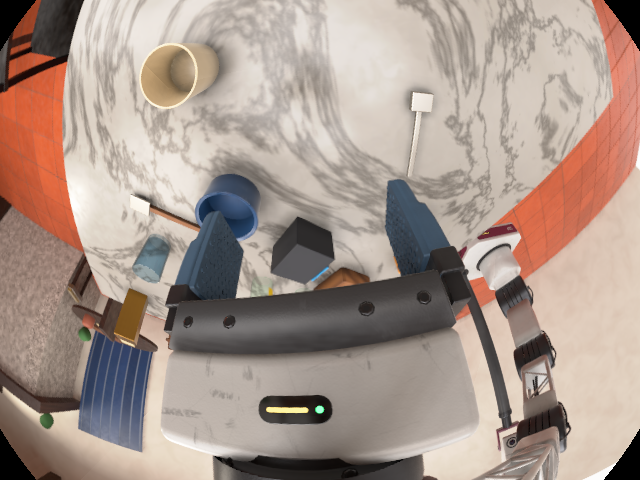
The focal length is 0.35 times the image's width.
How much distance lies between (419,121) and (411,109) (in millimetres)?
28

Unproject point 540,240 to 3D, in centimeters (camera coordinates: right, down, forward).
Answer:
(300.4, 0.7, 199.4)

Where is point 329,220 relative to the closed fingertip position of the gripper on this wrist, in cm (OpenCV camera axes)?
(2.6, -2.4, 29.0)

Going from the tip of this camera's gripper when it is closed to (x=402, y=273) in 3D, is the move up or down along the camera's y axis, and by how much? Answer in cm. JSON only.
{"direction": "down", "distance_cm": 3.0}

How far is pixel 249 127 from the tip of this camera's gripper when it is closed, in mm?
226

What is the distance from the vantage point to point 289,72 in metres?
0.225

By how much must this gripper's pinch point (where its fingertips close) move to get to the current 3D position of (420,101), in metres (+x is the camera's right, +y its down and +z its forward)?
(0.146, -0.178, 0.114)

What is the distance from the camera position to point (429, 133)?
293mm

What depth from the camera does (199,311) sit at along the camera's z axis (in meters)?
0.069

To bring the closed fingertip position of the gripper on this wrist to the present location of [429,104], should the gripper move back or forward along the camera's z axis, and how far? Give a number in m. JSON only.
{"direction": "forward", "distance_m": 0.116}

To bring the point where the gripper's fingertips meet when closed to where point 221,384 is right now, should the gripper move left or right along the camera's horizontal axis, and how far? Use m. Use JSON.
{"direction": "left", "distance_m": 0.020}

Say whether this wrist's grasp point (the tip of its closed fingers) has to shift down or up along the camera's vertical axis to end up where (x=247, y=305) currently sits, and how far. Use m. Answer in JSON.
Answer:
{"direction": "down", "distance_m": 0.034}

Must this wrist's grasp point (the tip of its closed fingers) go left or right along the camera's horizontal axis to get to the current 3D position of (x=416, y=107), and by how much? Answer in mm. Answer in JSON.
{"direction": "right", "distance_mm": 141}

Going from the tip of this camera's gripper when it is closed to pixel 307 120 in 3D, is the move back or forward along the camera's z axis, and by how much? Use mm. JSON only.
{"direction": "forward", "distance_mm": 147}

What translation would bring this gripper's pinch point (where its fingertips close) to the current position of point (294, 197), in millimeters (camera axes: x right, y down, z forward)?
(-35, -60, 245)

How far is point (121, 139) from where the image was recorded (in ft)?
0.801

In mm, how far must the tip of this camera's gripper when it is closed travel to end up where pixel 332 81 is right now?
221

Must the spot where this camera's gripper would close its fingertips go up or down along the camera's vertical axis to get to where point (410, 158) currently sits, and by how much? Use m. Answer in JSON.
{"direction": "up", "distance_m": 0.118}

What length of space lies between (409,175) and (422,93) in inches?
5.59
